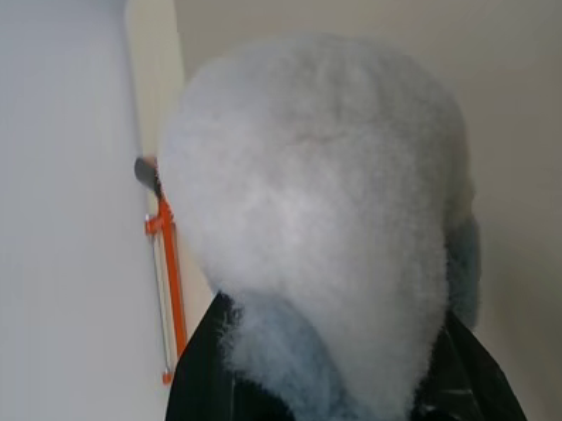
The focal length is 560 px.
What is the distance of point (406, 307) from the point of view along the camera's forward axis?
6.2 cm

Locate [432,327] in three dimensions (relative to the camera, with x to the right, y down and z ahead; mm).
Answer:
(17, 13, 64)

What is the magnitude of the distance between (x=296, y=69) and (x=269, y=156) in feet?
0.05

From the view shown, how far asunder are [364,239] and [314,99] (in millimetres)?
19

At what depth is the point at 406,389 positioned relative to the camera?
61 mm

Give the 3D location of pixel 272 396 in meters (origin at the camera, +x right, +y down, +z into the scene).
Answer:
(-0.001, 0.020, 0.061)

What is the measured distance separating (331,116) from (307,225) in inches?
0.56

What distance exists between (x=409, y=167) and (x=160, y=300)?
637 millimetres

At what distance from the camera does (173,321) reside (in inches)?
24.03

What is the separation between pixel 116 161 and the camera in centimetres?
67.5

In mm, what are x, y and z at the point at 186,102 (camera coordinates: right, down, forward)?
(-13, -15, 79)

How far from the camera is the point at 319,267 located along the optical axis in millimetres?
61

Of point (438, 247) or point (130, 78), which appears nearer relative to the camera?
point (438, 247)

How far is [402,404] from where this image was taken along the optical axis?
2.40 inches

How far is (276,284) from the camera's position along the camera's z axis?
0.06 meters

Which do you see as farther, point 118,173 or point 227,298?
point 118,173

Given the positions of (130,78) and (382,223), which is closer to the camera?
(382,223)

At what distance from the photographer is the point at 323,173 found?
0.06 m

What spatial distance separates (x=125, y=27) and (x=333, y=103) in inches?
27.40

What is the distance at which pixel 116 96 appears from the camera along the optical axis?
686 mm
